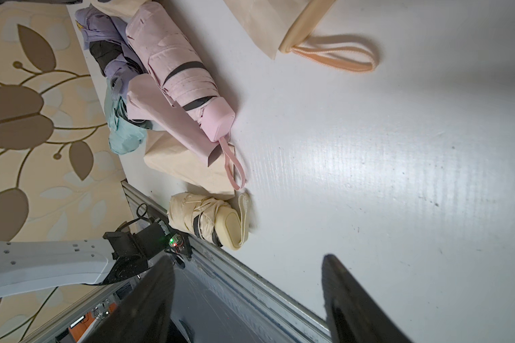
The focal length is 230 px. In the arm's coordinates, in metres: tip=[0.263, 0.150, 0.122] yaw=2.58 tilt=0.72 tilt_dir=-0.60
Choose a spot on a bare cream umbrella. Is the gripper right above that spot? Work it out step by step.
Bare cream umbrella: pixel (207, 219)
Spot straight below the gripper: (349, 158)
Error right in the image ≈ -0.145 m
Error up in the image ≈ -0.126 m
Image right, in the arm's axes = (cos(yaw), sin(yaw)) = (cos(2.58), sin(2.58)) = (-0.846, 0.533)
Image up, in the arm's axes = (-sin(yaw), cos(yaw)) = (-0.533, -0.846)
Move = error right * image right + error up * image up = -0.145 * (-0.846, 0.533) + (-0.126) * (-0.533, -0.846) = (0.190, 0.029) m
Goal = tip + move = (0.263, 0.150) + (0.190, 0.029) = (0.453, 0.179) m
Distance to move = sqrt(0.190^2 + 0.029^2) = 0.192 m
Lined up (within 0.02 m)? 0.192 >= 0.02, so no
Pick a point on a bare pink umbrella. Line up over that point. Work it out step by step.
Bare pink umbrella: pixel (175, 72)
Spot straight below the gripper: (349, 158)
Error right in the image ≈ -0.174 m
Error up in the image ≈ 0.047 m
Image right, in the arm's axes = (cos(yaw), sin(yaw)) = (cos(2.58), sin(2.58)) = (-0.846, 0.533)
Image up, in the arm's axes = (-sin(yaw), cos(yaw)) = (-0.533, -0.846)
Move = error right * image right + error up * image up = -0.174 * (-0.846, 0.533) + 0.047 * (-0.533, -0.846) = (0.122, -0.133) m
Goal = tip + move = (0.263, 0.150) + (0.122, -0.133) = (0.385, 0.017) m
Distance to move = sqrt(0.122^2 + (-0.133)^2) = 0.180 m
Lined up to begin with (within 0.02 m)? 0.180 >= 0.02, so no
